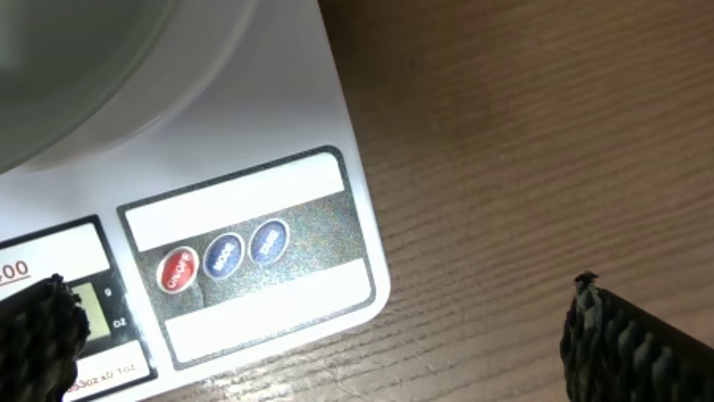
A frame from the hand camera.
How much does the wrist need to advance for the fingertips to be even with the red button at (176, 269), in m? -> 0.051 m
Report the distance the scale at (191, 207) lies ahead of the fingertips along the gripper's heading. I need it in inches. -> 2.3 in
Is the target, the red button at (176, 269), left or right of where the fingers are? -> left
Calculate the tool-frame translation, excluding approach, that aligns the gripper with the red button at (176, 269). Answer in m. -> left: 0.045 m; down: 0.032 m
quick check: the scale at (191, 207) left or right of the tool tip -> left
